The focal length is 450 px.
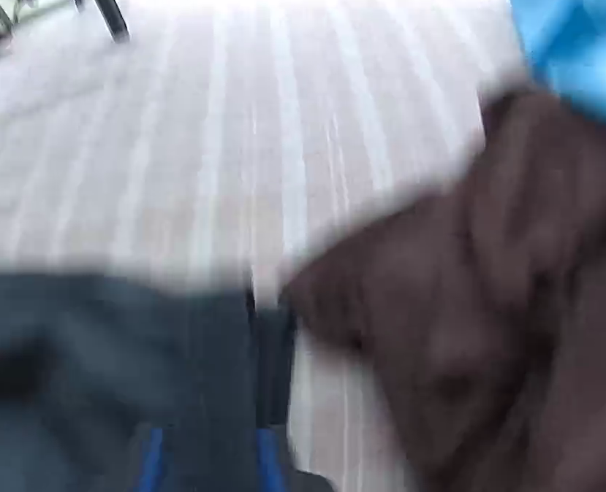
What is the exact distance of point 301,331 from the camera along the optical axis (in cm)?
19.6

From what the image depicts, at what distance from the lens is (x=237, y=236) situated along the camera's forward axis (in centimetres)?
23.0

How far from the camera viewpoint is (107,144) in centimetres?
28.7

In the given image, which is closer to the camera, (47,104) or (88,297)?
(88,297)

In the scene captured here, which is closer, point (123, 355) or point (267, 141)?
point (123, 355)

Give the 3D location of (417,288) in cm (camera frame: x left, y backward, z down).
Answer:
(-4.5, -17.1, 1.5)

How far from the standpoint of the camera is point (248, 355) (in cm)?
17.9

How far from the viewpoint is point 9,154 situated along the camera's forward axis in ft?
1.001

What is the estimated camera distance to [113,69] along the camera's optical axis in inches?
13.62

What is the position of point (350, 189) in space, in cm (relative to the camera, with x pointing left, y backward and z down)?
(-2.6, -23.9, -3.0)

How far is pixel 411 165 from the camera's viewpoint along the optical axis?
24.4 centimetres

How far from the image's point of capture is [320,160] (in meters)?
0.253

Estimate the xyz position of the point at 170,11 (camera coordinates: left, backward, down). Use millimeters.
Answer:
(118, -394, -241)

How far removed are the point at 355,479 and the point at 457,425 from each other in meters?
0.047

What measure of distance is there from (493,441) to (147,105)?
299 millimetres

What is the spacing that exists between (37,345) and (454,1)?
0.423 m

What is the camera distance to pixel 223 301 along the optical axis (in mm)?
195

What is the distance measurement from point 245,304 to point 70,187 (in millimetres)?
163

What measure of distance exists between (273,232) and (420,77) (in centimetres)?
16.1

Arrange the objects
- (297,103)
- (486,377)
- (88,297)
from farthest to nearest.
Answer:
(297,103) → (88,297) → (486,377)

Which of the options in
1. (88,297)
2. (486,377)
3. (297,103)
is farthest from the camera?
(297,103)

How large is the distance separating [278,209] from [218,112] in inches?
3.85

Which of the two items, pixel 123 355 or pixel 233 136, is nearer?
pixel 123 355
